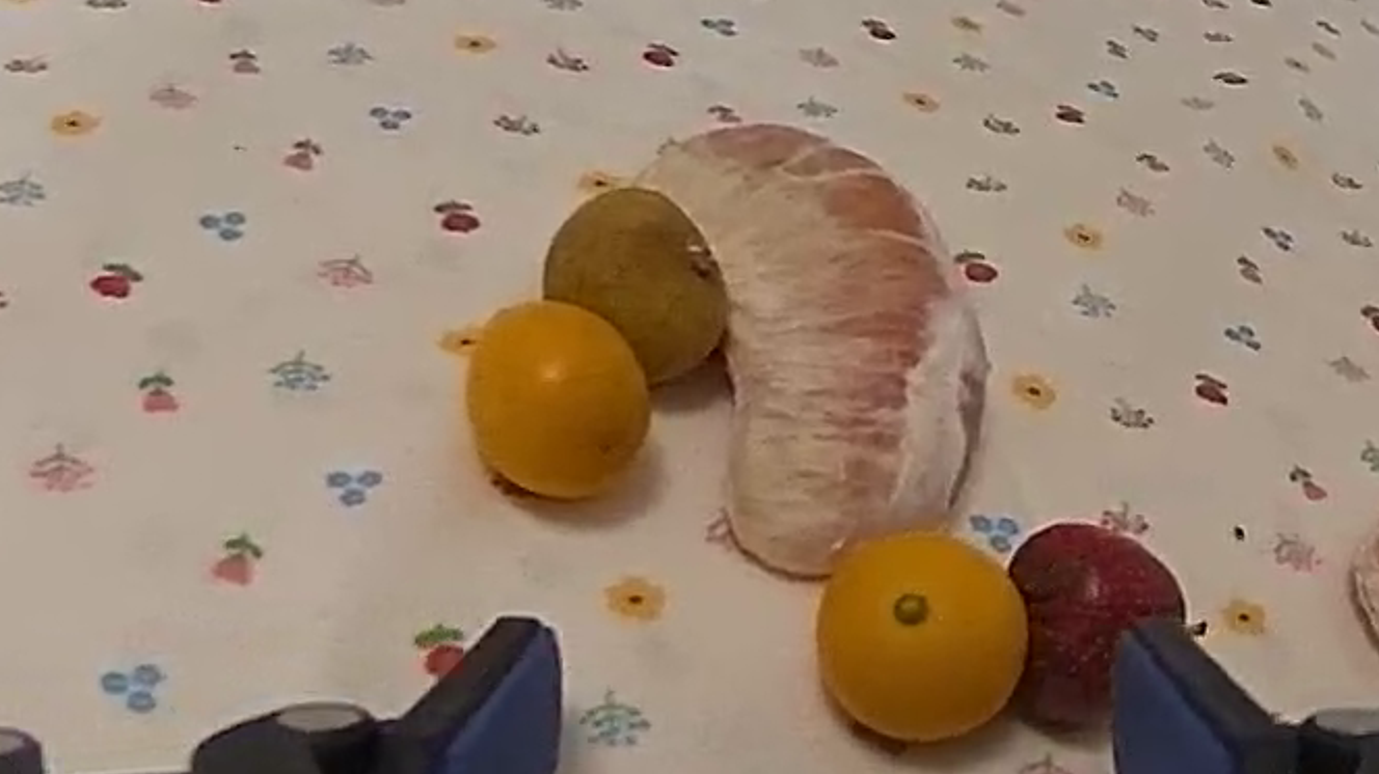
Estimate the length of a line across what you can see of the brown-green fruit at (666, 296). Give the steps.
True size ≈ 2.8 cm
Edges: (570, 217), (722, 343)
Apparent size = √((722 − 570)² + (343 − 217)²) = 197 px
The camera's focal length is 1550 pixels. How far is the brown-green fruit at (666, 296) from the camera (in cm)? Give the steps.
Distance = focal length × true size ÷ apparent size = 1550 × 2.8 ÷ 197 = 22.0 cm
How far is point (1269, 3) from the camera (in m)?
0.427
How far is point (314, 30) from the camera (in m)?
0.276
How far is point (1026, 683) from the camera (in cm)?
18.8
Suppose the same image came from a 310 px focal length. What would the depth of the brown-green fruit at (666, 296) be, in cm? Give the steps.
Distance = focal length × true size ÷ apparent size = 310 × 2.8 ÷ 197 = 4.4 cm
